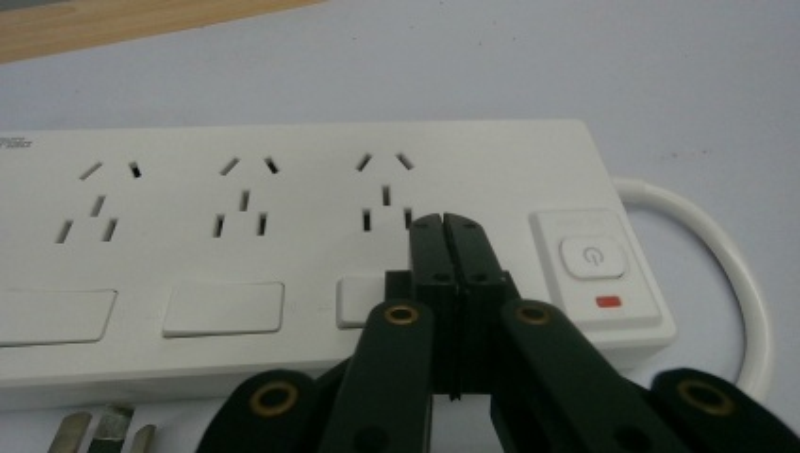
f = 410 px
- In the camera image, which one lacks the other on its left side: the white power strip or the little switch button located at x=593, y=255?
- the white power strip
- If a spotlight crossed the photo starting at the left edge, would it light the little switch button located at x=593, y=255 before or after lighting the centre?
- after
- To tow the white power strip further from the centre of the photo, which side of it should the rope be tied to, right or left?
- left
